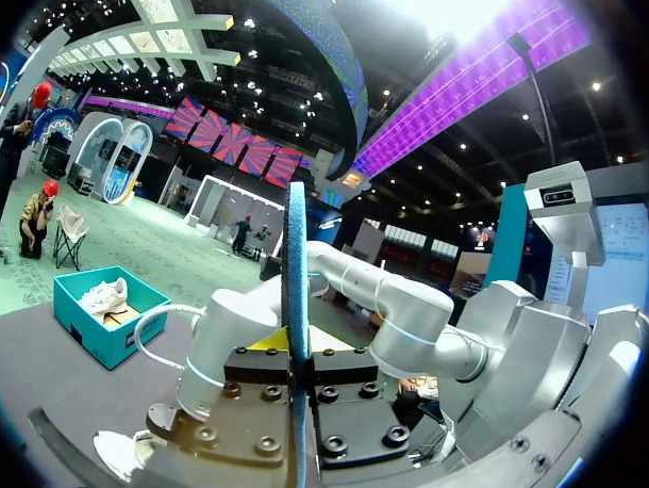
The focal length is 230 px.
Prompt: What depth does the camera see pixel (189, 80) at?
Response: About 4793 mm from the camera.

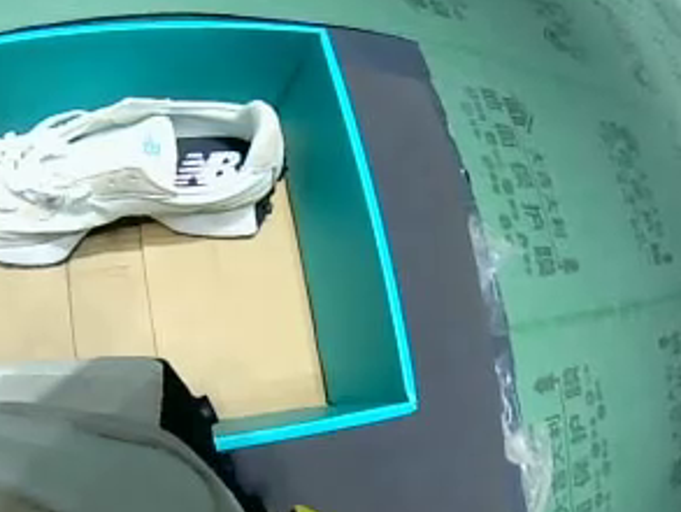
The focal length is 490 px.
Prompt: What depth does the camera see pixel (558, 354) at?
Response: About 1658 mm from the camera.

